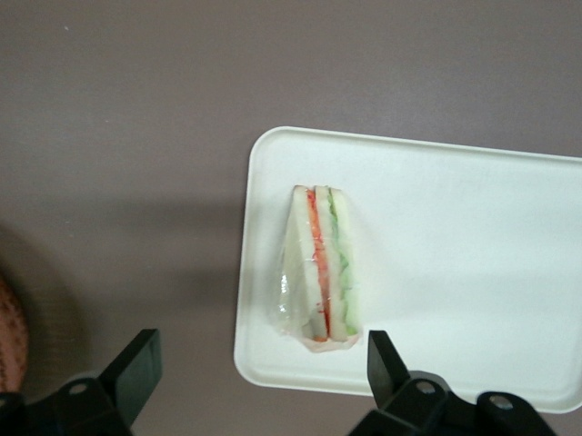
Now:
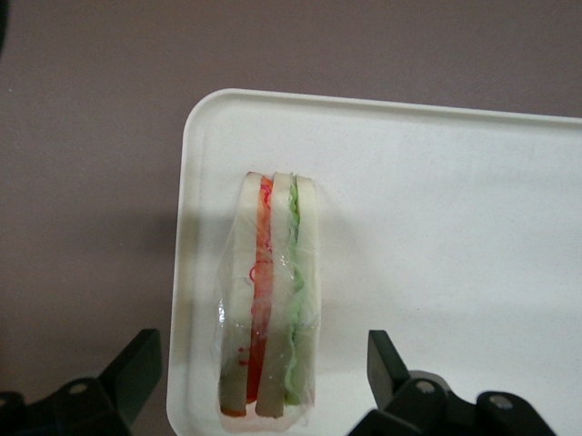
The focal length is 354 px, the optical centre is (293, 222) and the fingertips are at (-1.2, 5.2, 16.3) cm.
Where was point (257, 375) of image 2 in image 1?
[328, 318]
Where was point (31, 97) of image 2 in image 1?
[124, 126]
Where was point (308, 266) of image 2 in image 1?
[349, 252]
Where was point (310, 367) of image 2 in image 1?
[358, 313]
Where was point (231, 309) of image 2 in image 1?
[306, 281]
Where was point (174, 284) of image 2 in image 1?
[242, 256]
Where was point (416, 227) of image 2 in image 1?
[412, 222]
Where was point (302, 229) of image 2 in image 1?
[340, 227]
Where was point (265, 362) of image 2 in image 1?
[333, 311]
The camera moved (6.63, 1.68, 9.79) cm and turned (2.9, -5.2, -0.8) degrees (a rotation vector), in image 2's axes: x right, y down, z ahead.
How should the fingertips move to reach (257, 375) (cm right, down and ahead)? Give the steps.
Match in image 1: (328, 318)
Lens distortion: small
Without the rotation = (328, 318) rotated by (-2.9, 5.2, 0.8) degrees = (360, 340)
Disparity in x = 360 − 257 = 103 px
Pixels from centre = 360 − 293 = 67 px
Depth = (focal length × move right − pixels from centre × move ahead) / disparity = (354 × 6.63 − 67 × 9.79) / 103 = (2347.02 − 655.93) / 103 = 1691.09 / 103 = 16.4 cm
Right of the camera = (x − centre x) × depth / focal length = (257 − 293) × 16.4 / 354 = -1.7 cm
Down from the camera = (y − centre y) × depth / focal length = (375 − 222) × 16.4 / 354 = 7.1 cm
Offset = (right, down, depth) − fingertips = (-1.7, 7.1, 16.4) − (-1.2, 5.2, 16.3) = (-0.5, 1.9, 0.1) cm
Between the fingers? no
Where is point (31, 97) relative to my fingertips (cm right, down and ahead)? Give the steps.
Match in image 1: (124, 126)
Lens distortion: small
Without the rotation = (124, 126) rotated by (-2.9, 5.2, 0.8) degrees = (165, 146)
Disparity in x = 165 − 31 = 134 px
Pixels from centre = 165 − 293 = -128 px
Depth = (focal length × move right − pixels from centre × move ahead) / disparity = (354 × 6.63 − (-128) × 9.79) / 134 = (2347.02 − (-1253.12)) / 134 = 3600.14 / 134 = 26.9 cm
Right of the camera ≈ -20.1 cm
Down from the camera ≈ -9.6 cm
Offset = (right, down, depth) − fingertips = (-20.1, -9.6, 26.9) − (-1.2, 5.2, 16.3) = (-18.9, -14.8, 10.6) cm
Between the fingers? no
